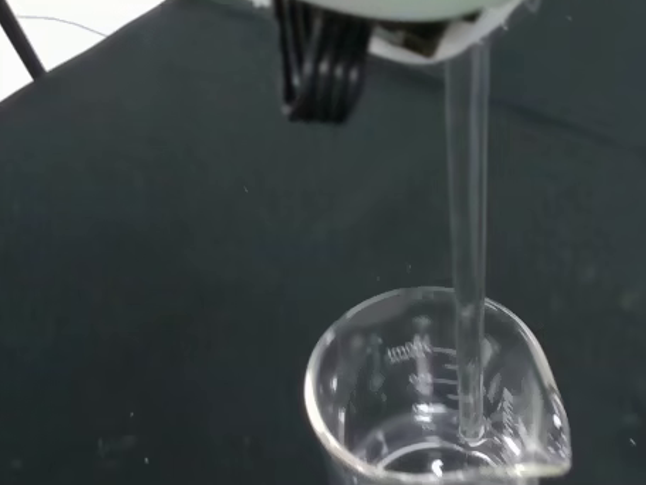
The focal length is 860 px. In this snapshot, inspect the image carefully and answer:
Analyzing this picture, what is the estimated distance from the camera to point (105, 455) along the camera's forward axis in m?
0.352

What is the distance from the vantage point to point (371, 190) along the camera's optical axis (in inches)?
17.44

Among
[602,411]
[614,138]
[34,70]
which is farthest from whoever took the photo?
[34,70]

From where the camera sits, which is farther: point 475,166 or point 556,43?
point 556,43

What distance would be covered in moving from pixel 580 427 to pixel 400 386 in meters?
0.087

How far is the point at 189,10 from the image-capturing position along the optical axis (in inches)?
23.48

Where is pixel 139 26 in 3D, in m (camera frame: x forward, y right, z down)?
(0.590, -0.123, -0.145)

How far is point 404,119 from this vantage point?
48.1cm

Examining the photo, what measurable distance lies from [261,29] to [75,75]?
121mm

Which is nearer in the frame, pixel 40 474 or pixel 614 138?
pixel 40 474

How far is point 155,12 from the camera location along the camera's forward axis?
23.70 inches

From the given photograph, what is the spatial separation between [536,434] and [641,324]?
14.6 cm

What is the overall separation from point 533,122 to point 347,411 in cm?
25.0

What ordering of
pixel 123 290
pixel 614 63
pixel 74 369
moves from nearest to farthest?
pixel 74 369 → pixel 123 290 → pixel 614 63

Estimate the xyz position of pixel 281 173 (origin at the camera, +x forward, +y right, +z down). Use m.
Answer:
(0.462, -0.022, -0.037)

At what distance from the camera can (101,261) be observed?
0.433m

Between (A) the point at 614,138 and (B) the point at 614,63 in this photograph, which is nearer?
(A) the point at 614,138

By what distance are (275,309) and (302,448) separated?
7.5 centimetres

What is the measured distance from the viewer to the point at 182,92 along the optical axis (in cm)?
52.8

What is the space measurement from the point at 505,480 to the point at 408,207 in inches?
9.01

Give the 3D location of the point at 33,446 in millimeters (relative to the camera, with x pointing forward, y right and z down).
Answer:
(361, -119, 84)

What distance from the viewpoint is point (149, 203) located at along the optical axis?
1.509 ft

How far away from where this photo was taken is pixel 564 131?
45.5 cm
